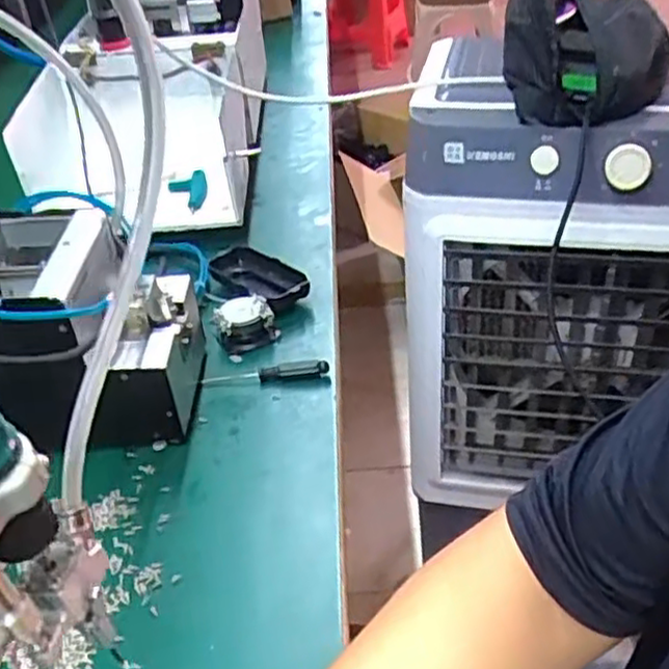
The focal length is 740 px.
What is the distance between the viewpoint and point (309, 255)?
79.6 cm

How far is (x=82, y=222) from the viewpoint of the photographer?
1.925 ft

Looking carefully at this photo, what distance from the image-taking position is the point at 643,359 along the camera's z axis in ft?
2.60

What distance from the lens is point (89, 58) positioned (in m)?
0.85

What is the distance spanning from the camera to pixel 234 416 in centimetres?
61.3

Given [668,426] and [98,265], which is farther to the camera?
[98,265]

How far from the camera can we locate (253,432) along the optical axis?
1.962 feet

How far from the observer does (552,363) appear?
32.52 inches

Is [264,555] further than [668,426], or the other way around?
[264,555]

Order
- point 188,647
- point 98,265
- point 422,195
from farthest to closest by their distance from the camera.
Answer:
point 422,195, point 98,265, point 188,647

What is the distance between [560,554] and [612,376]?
1.682 ft

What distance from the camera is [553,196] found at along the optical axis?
0.68 meters

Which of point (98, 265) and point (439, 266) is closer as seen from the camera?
point (98, 265)

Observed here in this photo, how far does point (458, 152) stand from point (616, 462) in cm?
41.6

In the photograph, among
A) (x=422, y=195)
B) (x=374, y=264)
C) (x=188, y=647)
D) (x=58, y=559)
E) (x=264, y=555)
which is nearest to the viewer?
(x=58, y=559)

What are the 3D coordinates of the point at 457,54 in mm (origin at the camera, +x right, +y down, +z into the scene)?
(135, -305, 824)

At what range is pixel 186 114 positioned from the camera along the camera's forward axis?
951mm

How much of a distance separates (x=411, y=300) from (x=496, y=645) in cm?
51.7

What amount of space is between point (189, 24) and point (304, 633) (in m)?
0.74

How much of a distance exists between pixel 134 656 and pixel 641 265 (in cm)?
55.4

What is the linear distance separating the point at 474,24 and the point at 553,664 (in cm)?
230.6

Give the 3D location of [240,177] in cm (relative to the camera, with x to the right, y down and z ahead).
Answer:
(-10.2, -17.0, 82.7)

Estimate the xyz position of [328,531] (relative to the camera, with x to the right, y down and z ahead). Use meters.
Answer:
(-0.004, 0.140, 0.523)
